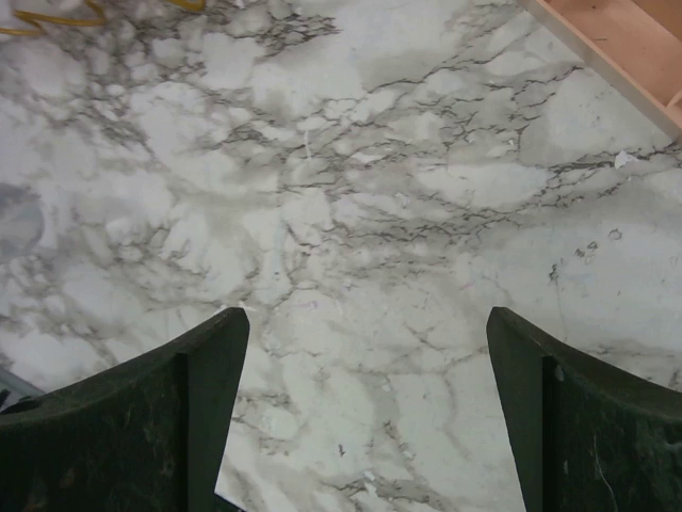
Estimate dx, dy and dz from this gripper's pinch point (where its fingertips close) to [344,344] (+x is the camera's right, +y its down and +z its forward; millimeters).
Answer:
(-6, 41, 170)

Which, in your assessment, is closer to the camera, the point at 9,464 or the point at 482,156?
the point at 9,464

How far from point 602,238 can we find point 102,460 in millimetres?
229

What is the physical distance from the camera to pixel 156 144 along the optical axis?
1.334 feet

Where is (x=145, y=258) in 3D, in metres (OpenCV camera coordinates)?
(-0.174, 0.003, 0.430)

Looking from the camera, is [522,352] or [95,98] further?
[95,98]

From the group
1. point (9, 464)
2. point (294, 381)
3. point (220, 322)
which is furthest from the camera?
point (294, 381)

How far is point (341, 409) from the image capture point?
1.070ft

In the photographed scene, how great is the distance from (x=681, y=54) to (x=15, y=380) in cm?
72.0

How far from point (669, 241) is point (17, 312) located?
654mm

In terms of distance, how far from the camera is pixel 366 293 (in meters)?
0.305

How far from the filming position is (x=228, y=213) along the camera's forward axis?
0.368 meters

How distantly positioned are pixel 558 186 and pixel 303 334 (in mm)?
199

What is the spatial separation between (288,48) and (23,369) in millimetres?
510

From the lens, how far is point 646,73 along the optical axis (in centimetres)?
19.7

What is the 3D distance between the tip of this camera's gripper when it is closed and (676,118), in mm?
146

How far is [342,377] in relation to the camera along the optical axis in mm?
322

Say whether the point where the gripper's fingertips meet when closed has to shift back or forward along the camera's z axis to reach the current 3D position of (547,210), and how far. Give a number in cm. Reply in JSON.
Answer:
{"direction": "forward", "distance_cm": 8.8}

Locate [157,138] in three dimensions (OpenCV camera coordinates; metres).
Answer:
(-0.154, -0.099, 0.405)

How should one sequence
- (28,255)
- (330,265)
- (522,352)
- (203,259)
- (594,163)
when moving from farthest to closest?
(28,255) → (203,259) → (330,265) → (594,163) → (522,352)

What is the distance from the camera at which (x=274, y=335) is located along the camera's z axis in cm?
35.4

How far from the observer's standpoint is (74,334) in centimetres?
51.2

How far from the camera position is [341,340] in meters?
0.320

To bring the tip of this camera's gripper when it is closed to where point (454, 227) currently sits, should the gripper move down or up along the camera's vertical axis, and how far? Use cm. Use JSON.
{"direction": "up", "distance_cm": 3.6}

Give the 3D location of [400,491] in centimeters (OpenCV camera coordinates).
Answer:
(4.0, 15.8, 30.6)

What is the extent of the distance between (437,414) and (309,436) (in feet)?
0.357

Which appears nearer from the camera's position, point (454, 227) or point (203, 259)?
point (454, 227)
